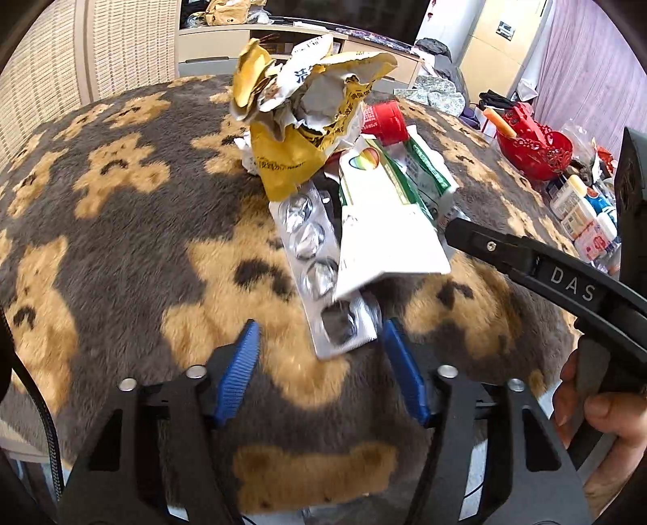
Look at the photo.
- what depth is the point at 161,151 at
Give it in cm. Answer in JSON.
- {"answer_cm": 18.3}
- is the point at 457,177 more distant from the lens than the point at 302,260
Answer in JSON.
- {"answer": true}
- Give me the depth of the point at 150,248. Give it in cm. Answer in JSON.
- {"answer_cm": 12.9}
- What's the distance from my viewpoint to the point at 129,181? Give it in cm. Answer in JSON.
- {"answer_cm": 15.4}
